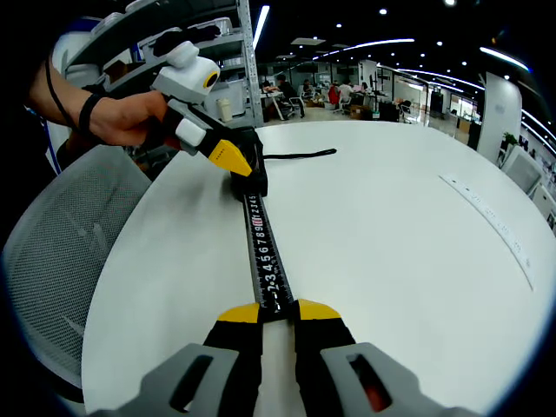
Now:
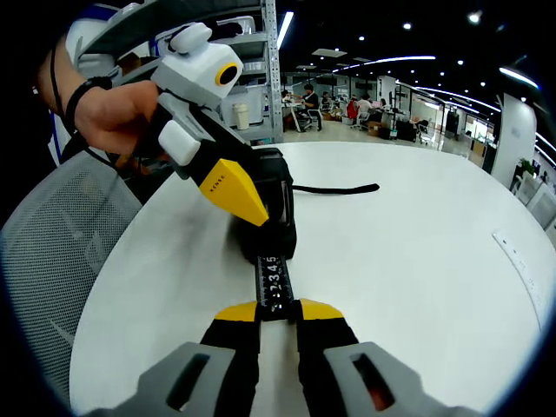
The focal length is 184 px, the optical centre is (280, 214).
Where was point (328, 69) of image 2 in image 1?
[308, 57]
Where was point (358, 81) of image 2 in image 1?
[339, 66]
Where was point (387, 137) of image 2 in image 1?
[370, 119]
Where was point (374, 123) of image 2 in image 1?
[357, 107]
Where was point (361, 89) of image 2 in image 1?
[343, 74]
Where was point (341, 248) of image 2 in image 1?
[295, 181]
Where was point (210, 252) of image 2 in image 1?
[209, 193]
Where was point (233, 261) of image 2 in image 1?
[224, 195]
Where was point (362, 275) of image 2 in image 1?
[307, 193]
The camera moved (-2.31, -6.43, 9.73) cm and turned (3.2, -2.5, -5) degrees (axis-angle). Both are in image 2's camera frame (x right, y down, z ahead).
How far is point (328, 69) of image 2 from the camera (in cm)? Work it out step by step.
In image 1: (308, 57)
Lens distortion: too large to triangulate
Estimated depth ≈ 470.2 cm
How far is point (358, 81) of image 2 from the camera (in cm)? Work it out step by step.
In image 1: (339, 66)
Lens distortion: too large to triangulate
Estimated depth ≈ 464.9 cm
